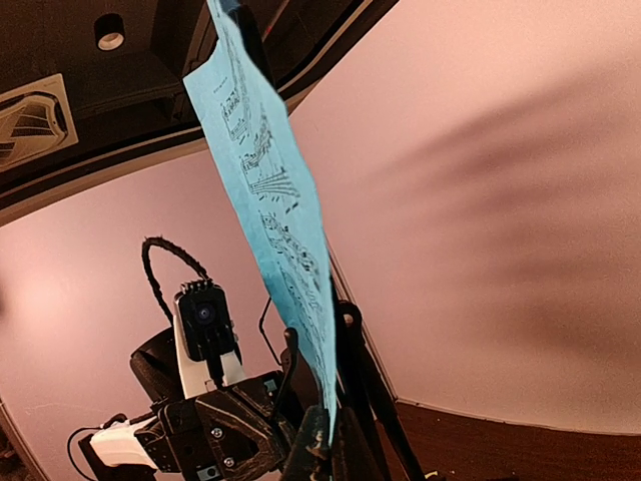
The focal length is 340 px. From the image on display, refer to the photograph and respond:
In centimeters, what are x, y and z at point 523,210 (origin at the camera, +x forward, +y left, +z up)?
(50.9, -33.5, 4.6)

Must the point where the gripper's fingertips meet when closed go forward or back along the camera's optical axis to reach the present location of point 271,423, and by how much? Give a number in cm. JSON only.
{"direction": "forward", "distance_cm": 11.0}

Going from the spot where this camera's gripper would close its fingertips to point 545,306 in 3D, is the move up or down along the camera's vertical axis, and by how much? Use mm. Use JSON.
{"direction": "down", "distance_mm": 69}

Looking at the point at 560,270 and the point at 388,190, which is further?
the point at 388,190

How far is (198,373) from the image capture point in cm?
23.0

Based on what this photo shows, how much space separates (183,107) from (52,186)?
4.957 ft

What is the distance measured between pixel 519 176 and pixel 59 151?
3.304m

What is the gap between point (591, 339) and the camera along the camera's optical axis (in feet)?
1.489

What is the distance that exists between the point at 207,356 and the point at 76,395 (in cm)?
70.2

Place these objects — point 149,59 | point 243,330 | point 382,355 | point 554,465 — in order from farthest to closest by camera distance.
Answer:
point 149,59 → point 382,355 → point 243,330 → point 554,465

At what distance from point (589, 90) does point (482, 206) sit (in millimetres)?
286

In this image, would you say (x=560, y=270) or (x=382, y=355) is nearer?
(x=560, y=270)

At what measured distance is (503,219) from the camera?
1.795 feet

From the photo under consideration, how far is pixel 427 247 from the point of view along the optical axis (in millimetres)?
718

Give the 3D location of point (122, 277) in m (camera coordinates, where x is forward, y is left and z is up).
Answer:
(0.722, 0.491, -0.094)

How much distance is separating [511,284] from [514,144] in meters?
0.258

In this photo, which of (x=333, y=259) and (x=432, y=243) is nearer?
(x=432, y=243)

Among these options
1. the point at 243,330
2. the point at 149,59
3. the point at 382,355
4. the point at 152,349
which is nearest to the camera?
the point at 152,349

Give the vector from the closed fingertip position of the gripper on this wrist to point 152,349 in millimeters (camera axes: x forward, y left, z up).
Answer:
(170, 153, -43)

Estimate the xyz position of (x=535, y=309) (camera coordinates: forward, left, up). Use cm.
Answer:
(54.0, -39.0, -13.2)

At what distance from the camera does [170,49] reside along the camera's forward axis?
8.374 feet

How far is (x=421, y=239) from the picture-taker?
0.727 meters

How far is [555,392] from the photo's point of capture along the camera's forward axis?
535 millimetres

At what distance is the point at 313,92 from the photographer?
0.832m

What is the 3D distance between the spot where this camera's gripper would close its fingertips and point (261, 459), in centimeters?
12.6

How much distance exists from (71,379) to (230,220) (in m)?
0.592

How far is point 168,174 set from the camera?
32.26 inches
